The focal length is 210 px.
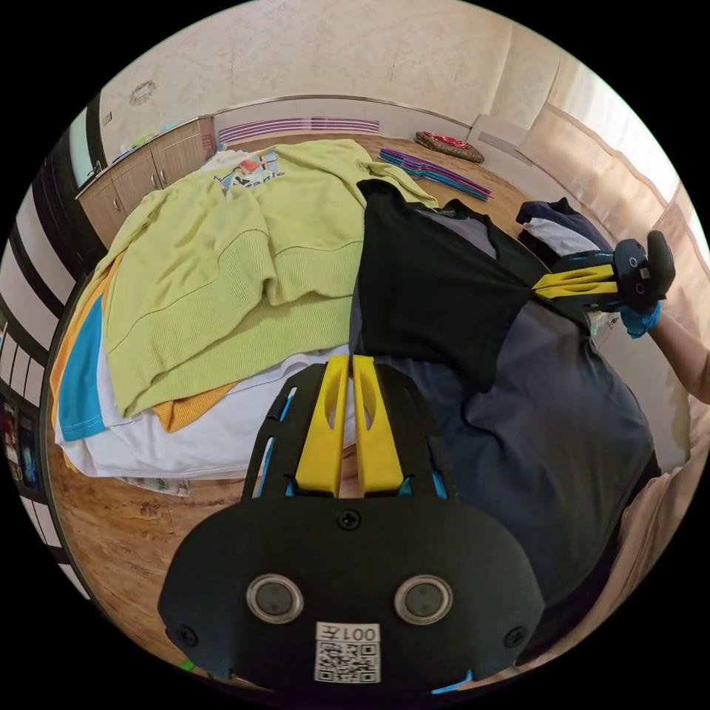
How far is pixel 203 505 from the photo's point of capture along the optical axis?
1.703ft

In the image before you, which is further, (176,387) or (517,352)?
(517,352)

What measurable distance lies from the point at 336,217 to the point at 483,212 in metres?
0.560

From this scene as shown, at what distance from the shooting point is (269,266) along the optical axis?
0.150m

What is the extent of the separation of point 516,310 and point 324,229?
0.272 meters

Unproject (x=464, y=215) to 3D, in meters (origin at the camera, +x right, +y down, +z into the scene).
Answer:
(0.252, -0.343, 0.388)

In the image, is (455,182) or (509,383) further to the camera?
(455,182)

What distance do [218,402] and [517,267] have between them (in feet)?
1.663

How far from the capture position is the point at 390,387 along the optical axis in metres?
0.099

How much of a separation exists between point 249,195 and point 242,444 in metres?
0.311

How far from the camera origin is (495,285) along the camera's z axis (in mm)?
232

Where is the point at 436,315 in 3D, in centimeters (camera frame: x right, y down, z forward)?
(7.5, -4.2, 19.1)

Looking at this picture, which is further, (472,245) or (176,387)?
(472,245)

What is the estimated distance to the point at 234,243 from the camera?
6.12 inches

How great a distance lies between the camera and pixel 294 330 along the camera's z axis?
189 millimetres

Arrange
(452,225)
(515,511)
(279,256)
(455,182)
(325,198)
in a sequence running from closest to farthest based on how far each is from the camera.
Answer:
1. (515,511)
2. (279,256)
3. (325,198)
4. (452,225)
5. (455,182)

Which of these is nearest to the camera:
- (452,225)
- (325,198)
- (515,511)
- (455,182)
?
(515,511)

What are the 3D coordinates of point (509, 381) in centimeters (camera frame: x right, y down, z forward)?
(16.8, 2.6, 19.6)

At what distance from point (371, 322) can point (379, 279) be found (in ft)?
0.176

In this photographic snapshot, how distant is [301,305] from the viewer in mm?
197

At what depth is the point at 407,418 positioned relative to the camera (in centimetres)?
8.4

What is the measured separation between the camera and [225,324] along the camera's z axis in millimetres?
169

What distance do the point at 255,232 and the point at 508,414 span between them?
0.308 m
